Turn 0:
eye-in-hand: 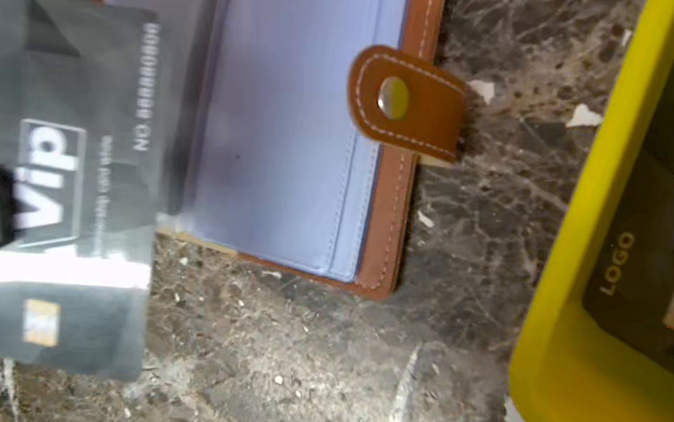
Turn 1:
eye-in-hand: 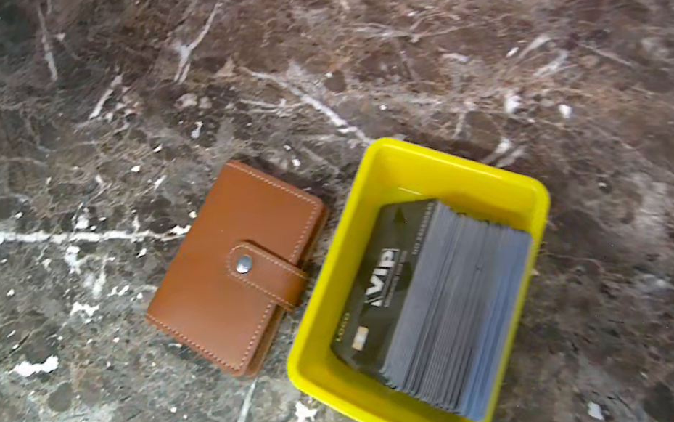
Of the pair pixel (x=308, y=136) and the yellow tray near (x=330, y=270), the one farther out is pixel (x=308, y=136).
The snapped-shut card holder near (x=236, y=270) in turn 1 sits 283 mm from the camera.
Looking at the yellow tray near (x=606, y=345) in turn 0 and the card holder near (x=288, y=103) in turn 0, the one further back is the card holder.
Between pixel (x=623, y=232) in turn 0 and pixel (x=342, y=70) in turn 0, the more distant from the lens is pixel (x=342, y=70) in turn 0.
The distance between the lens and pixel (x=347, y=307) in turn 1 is 282 mm.
